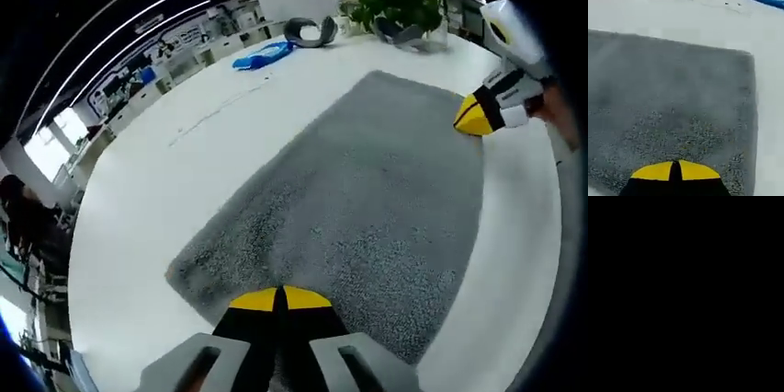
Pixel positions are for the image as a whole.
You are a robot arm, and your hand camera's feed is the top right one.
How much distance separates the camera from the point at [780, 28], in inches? 11.3 in
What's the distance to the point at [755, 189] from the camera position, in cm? 12.1 cm
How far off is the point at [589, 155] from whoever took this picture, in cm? 12.0 cm
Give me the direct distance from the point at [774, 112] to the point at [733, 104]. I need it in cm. 5.7 cm
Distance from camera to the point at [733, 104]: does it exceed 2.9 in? Yep
